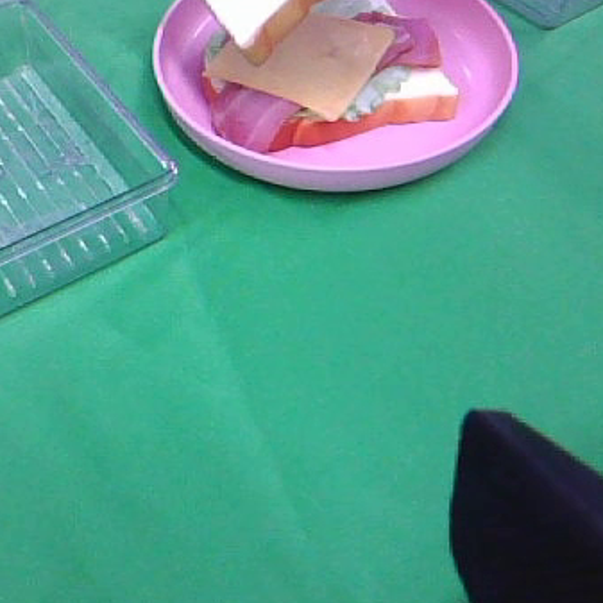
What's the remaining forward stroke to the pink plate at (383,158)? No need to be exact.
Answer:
about 38cm
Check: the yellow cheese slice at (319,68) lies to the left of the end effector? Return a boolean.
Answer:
false
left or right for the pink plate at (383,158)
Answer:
right
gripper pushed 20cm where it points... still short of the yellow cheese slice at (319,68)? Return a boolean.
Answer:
true
